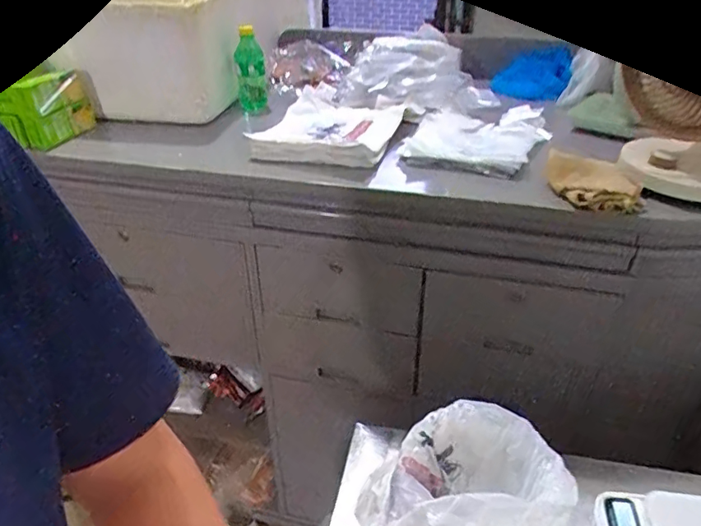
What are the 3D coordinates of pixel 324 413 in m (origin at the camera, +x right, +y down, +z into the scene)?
(-0.055, 0.320, 1.147)

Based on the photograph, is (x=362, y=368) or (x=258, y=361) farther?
(x=258, y=361)

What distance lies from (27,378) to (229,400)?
1071 millimetres

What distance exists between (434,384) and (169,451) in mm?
706

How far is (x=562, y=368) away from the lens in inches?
41.25

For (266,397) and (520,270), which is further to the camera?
(266,397)

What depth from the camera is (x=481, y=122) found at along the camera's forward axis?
1.056 meters

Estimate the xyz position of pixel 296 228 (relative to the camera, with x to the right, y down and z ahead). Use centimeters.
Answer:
(-9.1, -5.9, 91.3)

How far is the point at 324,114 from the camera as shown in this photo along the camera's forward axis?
103.8 centimetres

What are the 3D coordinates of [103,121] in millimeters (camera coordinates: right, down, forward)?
(-464, -266, 1014)

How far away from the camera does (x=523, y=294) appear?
0.866 meters

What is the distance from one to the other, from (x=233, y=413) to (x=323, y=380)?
353 mm

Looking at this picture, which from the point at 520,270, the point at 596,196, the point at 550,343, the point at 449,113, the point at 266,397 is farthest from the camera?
the point at 266,397

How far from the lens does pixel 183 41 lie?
102.5cm

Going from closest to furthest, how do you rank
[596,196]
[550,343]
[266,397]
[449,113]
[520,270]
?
1. [596,196]
2. [520,270]
3. [550,343]
4. [449,113]
5. [266,397]

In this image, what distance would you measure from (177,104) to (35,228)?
0.821 m

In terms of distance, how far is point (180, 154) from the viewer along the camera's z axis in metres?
0.999

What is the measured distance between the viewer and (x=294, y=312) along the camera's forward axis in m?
1.012

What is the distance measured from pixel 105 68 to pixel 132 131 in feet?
0.419

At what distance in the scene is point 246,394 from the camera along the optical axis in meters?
1.289

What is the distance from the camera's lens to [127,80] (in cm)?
101.6

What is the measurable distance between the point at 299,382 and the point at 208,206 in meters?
0.413

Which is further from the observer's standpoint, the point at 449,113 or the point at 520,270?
the point at 449,113
